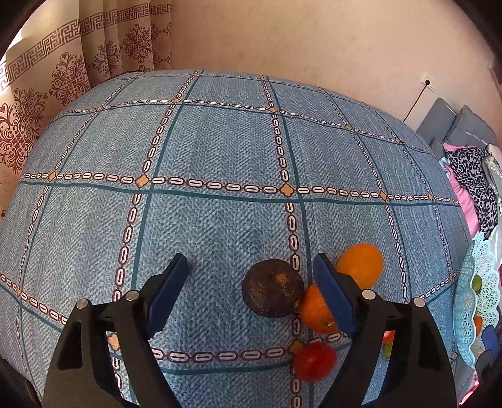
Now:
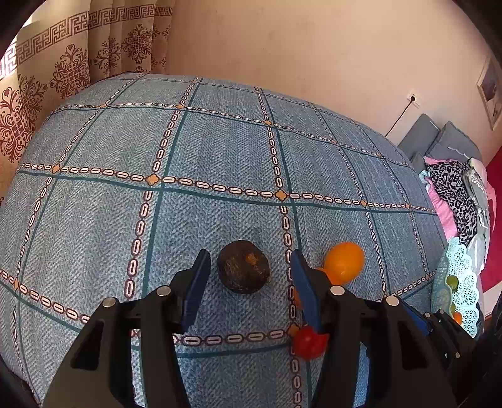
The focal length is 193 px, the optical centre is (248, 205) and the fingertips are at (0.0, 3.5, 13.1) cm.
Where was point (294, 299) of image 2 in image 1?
[299, 312]
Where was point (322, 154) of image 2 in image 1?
[335, 141]
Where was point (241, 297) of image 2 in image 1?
[236, 311]
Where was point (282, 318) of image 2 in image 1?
[283, 334]
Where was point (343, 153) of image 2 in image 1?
[359, 140]
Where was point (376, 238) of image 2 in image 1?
[397, 236]
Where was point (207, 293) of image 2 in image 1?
[196, 307]
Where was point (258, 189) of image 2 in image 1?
[260, 184]
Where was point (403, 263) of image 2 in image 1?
[426, 263]
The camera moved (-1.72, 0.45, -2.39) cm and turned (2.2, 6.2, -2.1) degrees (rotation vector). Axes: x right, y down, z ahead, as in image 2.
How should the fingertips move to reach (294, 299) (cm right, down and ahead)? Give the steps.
Same point in image 1: (299, 312)
Lens distortion: too large to triangulate
Depth ~ 14.1 cm
Right of the camera ~ 3.7 cm
Down from the camera ~ 7.6 cm
From the fingertips = (right, down, depth) - fingertips = (3.7, 7.6, 14.1) - (0.0, 3.5, 13.1) = (3.7, 4.1, 1.0) cm
Is that point where the fingertips would close? no
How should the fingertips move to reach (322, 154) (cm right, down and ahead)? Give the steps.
Same point in image 1: (335, 141)
Lens distortion: too large to triangulate
Depth ~ 25.8 cm
Right of the camera ~ 10.5 cm
Down from the camera ~ -7.4 cm
From the fingertips = (right, down, depth) - fingertips = (10.5, -7.4, 25.8) - (0.0, 3.5, 13.1) = (10.5, -10.9, 12.7) cm
Is that point where the fingertips would close? no
